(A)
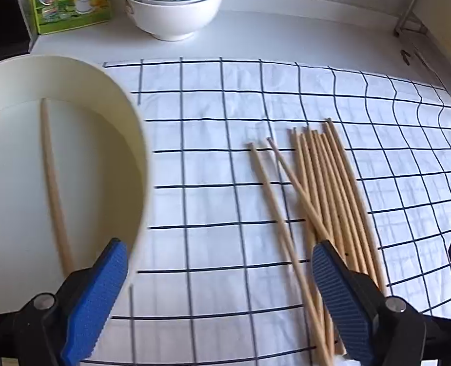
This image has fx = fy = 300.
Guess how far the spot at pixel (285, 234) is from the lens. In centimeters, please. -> 25.7
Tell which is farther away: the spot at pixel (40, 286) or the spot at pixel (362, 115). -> spot at pixel (362, 115)
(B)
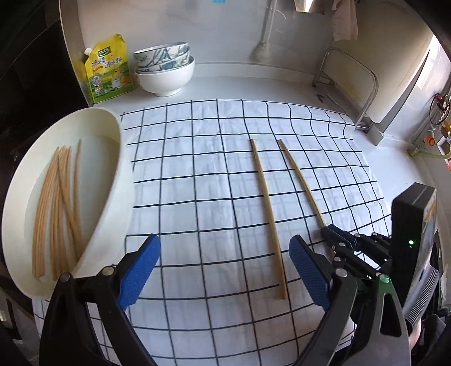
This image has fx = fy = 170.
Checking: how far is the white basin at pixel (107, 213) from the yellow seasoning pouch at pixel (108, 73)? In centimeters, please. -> 41.2
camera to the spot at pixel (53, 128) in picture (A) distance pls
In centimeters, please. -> 25.7
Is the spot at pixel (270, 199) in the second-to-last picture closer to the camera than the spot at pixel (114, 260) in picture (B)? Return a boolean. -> False
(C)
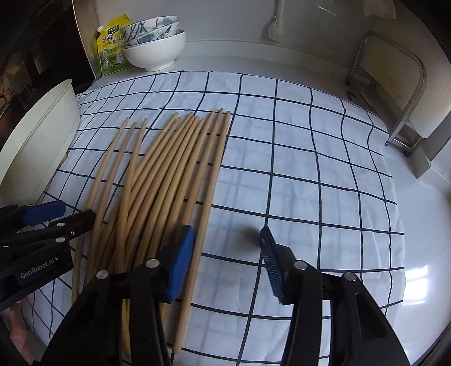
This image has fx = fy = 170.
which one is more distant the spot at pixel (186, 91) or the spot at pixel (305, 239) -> spot at pixel (186, 91)
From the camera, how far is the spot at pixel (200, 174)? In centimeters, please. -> 14.6
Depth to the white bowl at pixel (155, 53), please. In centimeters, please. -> 22.4
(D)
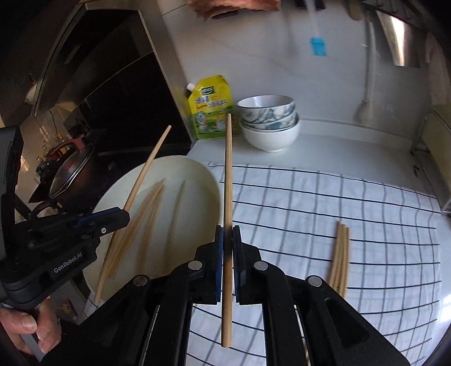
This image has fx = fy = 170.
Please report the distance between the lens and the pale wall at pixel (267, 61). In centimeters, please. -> 30.7
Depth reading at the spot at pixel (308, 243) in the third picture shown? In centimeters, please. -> 12.1
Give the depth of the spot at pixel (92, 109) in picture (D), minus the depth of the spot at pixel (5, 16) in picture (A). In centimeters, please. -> 18.1
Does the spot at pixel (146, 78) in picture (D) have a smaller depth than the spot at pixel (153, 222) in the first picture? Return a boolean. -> False
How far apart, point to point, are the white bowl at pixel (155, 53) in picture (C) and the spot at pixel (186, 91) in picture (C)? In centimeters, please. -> 13.8
